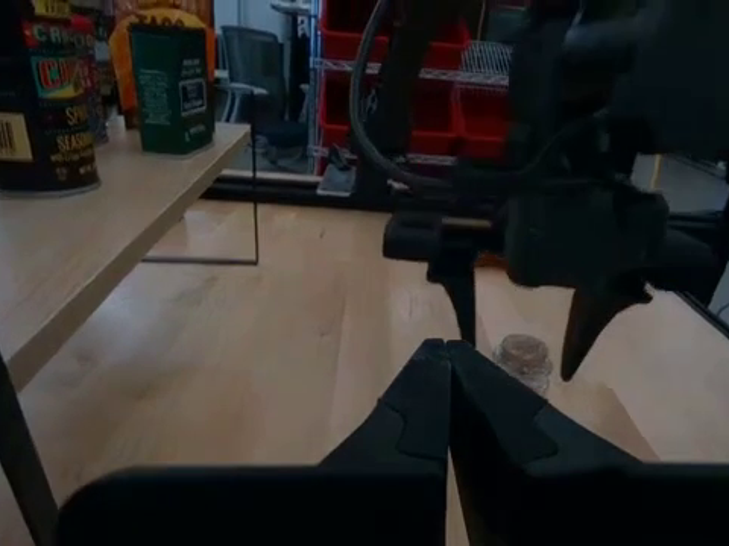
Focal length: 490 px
Q: what is distance of the spot at [576, 44] to the camera
A rough figure will do.
A: 20 cm
Q: what is distance of the spot at [439, 50] to the camera
A rough figure will do.
A: 213 cm
Q: what is distance of the spot at [444, 129] to the camera
A rough figure will do.
A: 211 cm
Q: what is distance of the spot at [670, 293] to the camera
A rough figure will do.
A: 55 cm
Q: what is distance of the spot at [148, 329] to the camera
A rough figure will do.
A: 43 cm
Q: what is distance of the spot at [146, 364] to the camera
A rough figure will do.
A: 38 cm
Q: Quick check: how far is the spot at [444, 129] from the spot at [148, 329]? A rough figure will do.
A: 189 cm
